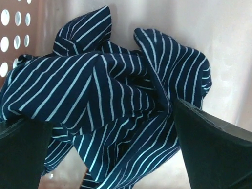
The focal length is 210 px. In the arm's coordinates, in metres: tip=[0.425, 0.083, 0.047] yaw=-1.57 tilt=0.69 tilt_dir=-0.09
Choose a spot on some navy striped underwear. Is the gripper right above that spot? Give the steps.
Navy striped underwear: pixel (104, 93)
Going straight down, the gripper lands at: (112, 102)
Offset right in the image ≈ -0.007 m
Offset up in the image ≈ 0.015 m
Image right, in the arm's axes = (cos(yaw), sin(yaw)) = (cos(-1.57), sin(-1.57)) = (0.001, -1.000)
Image up, in the arm's axes = (-sin(yaw), cos(yaw)) = (1.000, 0.001)
Move = offset right * image right + offset up * image up = -0.007 * (0.001, -1.000) + 0.015 * (1.000, 0.001) = (0.015, 0.007) m
Target = tip + move = (0.425, 0.083) + (0.015, 0.007) = (0.440, 0.090) m
Distance to move = sqrt(0.015^2 + 0.007^2) = 0.017 m
Lined up (within 0.02 m)? 0.017 < 0.02, so yes
